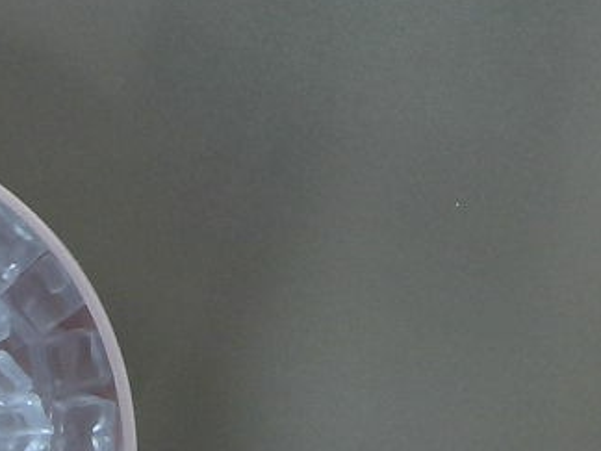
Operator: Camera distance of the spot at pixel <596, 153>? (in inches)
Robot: 14.0 in.
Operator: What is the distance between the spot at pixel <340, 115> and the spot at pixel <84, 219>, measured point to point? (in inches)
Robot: 4.5 in.
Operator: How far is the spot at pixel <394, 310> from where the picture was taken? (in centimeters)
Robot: 35.3 cm.
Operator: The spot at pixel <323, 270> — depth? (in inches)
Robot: 13.8 in.
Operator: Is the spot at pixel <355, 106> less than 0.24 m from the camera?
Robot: Nope.
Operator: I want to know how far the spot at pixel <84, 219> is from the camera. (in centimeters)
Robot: 34.6 cm.
